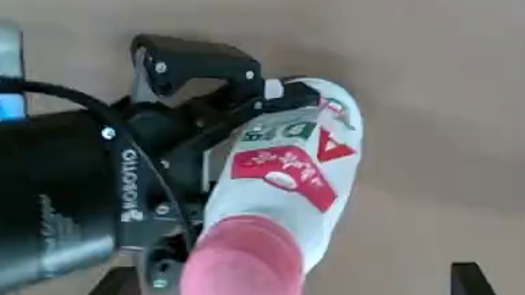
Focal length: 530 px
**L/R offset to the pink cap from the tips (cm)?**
left: 2 cm

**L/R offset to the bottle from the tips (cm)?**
left: 1 cm

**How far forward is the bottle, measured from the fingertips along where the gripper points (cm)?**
5 cm

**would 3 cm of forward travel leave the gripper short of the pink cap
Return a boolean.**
false

